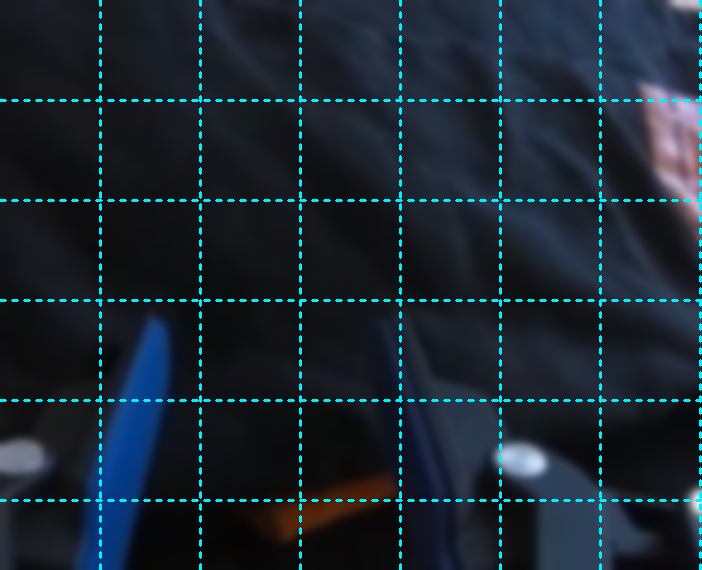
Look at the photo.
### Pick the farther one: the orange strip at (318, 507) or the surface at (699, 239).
The surface at (699, 239)

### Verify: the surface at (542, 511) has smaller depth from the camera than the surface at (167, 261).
Yes

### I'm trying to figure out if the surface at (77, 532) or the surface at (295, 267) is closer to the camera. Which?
The surface at (77, 532)

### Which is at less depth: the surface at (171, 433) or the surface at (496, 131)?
The surface at (171, 433)

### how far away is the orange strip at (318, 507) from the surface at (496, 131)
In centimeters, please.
About 12.1 centimeters

